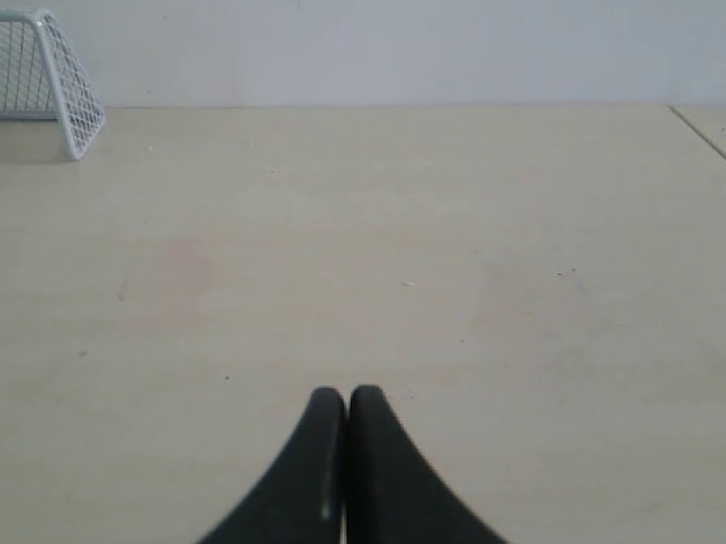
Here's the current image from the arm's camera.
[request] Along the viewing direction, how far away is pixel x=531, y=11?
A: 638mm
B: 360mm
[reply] A
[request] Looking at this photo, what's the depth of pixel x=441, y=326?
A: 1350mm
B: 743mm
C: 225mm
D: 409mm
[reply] D
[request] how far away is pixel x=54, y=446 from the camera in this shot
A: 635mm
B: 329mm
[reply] B
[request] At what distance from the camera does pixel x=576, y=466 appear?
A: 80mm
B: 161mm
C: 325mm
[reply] C
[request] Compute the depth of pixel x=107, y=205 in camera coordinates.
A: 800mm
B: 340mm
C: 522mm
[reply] C
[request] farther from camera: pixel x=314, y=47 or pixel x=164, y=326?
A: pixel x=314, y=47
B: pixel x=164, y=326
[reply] A
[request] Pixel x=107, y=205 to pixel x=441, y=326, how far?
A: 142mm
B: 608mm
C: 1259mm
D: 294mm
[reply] D
